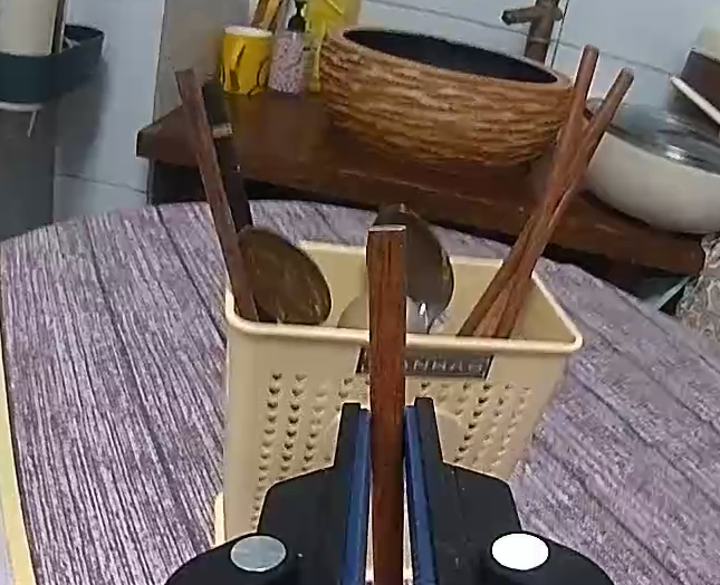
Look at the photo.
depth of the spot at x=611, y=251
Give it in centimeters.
85.0cm.
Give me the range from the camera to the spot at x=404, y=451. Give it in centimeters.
11.5cm.
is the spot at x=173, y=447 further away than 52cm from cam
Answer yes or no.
No.
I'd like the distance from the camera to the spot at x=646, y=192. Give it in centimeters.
82.3cm.
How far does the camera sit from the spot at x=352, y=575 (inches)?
3.2in.
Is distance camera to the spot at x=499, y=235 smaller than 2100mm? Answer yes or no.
Yes.
